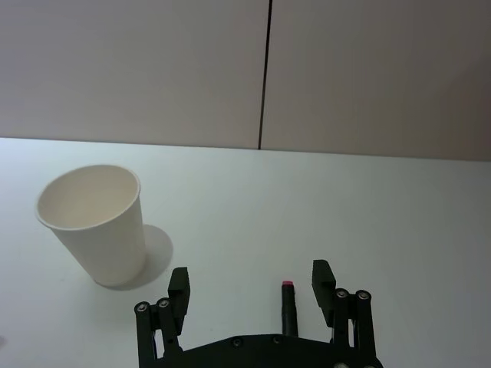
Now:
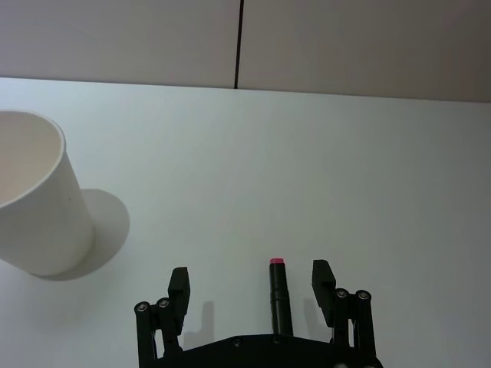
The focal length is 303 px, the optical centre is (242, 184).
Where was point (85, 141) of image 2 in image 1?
[141, 189]
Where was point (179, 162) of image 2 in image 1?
[213, 205]
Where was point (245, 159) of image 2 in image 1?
[265, 204]
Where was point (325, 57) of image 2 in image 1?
[331, 124]
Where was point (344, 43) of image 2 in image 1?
[345, 114]
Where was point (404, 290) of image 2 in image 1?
[400, 315]
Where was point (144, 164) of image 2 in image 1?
[185, 207]
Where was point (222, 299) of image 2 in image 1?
[243, 313]
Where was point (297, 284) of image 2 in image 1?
[305, 304]
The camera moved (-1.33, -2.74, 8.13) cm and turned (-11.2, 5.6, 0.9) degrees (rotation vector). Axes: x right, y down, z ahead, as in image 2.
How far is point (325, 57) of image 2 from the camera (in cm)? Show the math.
In image 1: (331, 124)
Lens distortion: small
With the camera's turn undone = (331, 124) rotated by (11.2, -5.6, -0.9) degrees = (302, 60)
Shift in x = 302 - 325 = -23 px
Pixels from centre = 302 - 242 = 60 px
Depth = (focal length * move right - pixels from centre * move ahead) / shift = (303 * (-1.33) - 60 * 8.13) / (-23) = (-402.99 - 487.8) / (-23) = -890.79 / (-23) = 38.7 cm
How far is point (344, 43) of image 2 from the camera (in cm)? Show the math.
In image 1: (345, 114)
Lens distortion: small
With the camera's turn undone = (345, 114) rotated by (11.2, -5.6, -0.9) degrees = (317, 49)
Shift in x = 317 - 344 = -27 px
Pixels from centre = 317 - 242 = 75 px
Depth = (focal length * move right - pixels from centre * move ahead) / shift = (303 * (-1.33) - 75 * 8.13) / (-27) = (-402.99 - 609.75) / (-27) = -1012.74 / (-27) = 37.5 cm
